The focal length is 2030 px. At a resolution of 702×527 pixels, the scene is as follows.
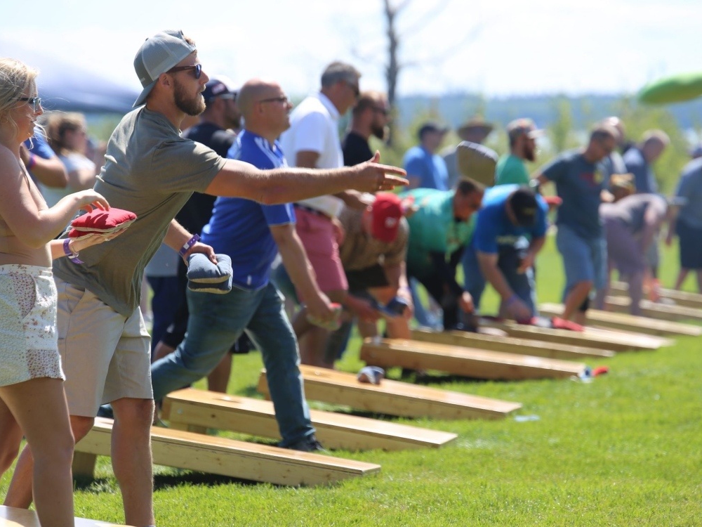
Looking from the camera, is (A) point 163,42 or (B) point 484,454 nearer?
(A) point 163,42

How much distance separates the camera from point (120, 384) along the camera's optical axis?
7863mm

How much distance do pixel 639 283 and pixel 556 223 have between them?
3.80 m

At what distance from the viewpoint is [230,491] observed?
966 cm

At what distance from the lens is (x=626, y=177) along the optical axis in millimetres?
26409

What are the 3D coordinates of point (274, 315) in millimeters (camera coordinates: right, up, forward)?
(-415, -285, 11092)

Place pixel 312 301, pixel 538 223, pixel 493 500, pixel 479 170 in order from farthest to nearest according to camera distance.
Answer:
pixel 538 223 > pixel 479 170 > pixel 312 301 > pixel 493 500

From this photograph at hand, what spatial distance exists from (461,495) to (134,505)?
2076 mm

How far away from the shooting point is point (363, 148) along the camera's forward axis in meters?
16.8

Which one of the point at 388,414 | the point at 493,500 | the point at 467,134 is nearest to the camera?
the point at 493,500

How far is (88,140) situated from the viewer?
29762 mm

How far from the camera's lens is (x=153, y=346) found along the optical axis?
14196 mm

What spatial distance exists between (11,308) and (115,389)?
4.52 ft

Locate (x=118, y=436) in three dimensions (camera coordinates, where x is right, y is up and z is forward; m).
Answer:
(-0.90, -0.67, 7.89)

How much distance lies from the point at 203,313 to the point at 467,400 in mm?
3595

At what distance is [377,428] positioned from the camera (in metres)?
11.7

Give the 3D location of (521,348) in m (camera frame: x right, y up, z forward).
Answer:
(1.58, -0.79, 18.82)

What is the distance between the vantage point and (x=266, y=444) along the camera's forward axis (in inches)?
474

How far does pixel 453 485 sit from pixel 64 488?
11.1 feet

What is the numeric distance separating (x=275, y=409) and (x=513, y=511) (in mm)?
2513

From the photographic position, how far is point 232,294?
10669 millimetres

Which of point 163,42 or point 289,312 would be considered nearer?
point 163,42

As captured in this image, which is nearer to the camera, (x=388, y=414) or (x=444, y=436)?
(x=444, y=436)
